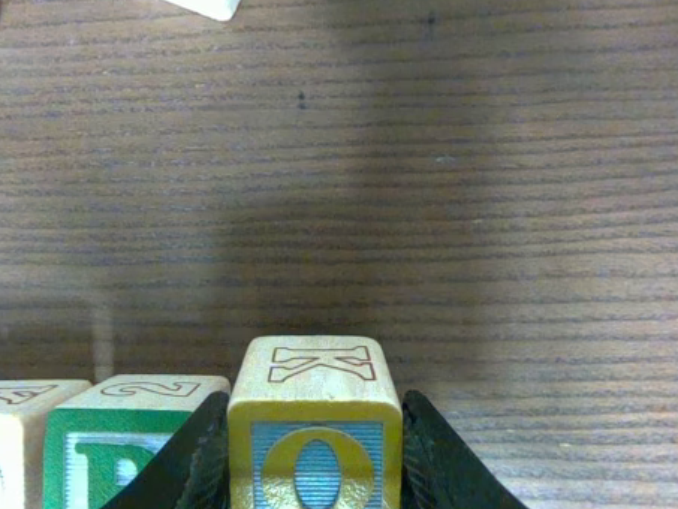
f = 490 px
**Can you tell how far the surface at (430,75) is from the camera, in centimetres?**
about 12.2 cm

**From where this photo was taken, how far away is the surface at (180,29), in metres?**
about 0.120 m

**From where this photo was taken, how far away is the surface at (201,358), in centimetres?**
about 11.9 cm

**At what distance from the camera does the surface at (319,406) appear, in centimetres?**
about 7.7 cm

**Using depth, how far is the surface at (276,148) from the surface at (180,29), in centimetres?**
about 3.9 cm

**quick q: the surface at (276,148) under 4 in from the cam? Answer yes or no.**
no

